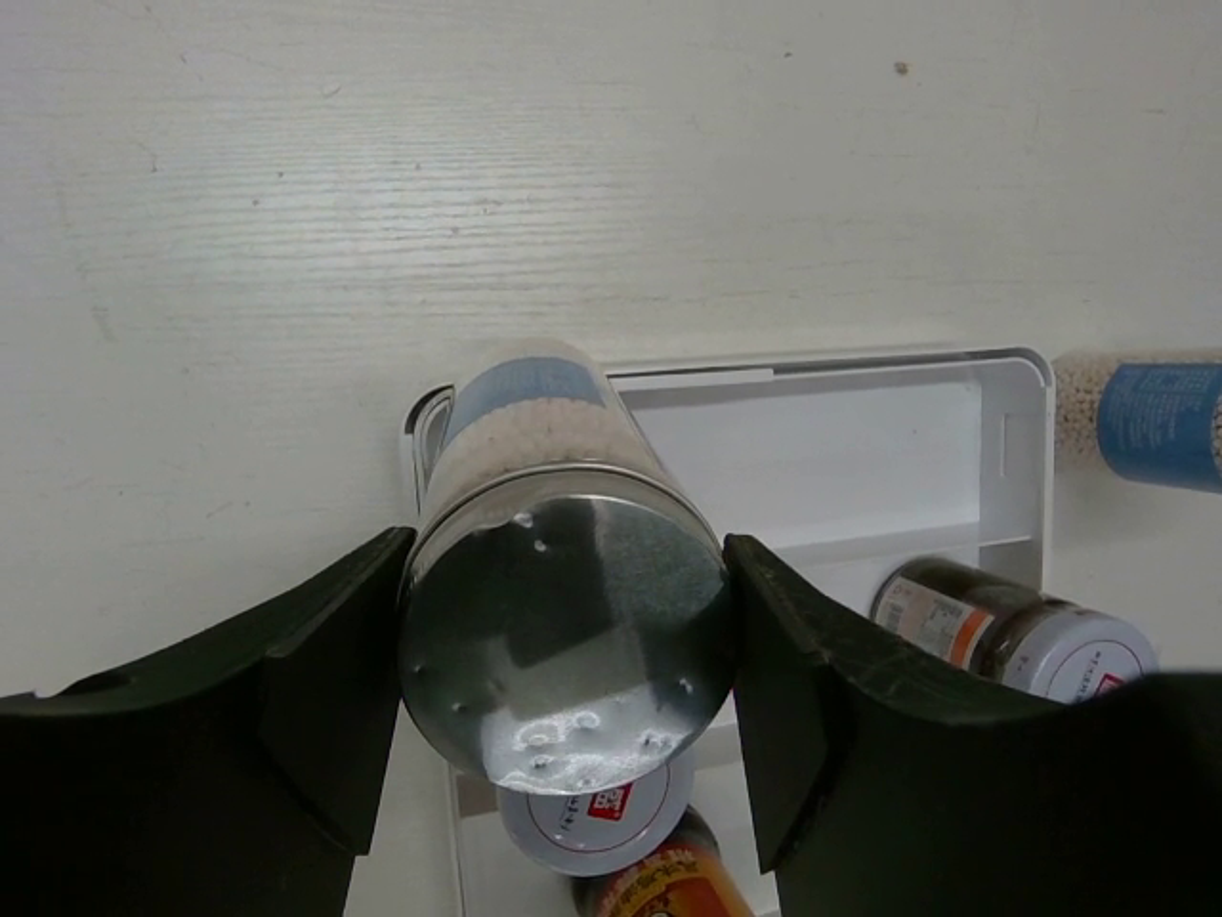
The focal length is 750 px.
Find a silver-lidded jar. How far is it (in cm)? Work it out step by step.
Position in the image: (566, 650)
Edges: (410, 558), (726, 580)
Size in pixels = sqrt((726 - 410)^2 + (580 - 558)^2) = 317 px
Real size: about 5.0 cm
Distance = focal length * real size / size in pixels = 750 * 5.0 / 317 = 11.8 cm
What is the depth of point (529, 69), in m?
0.293
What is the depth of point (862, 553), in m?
0.347
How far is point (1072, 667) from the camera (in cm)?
26.4
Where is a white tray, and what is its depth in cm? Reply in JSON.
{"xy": [860, 463], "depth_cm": 34.2}
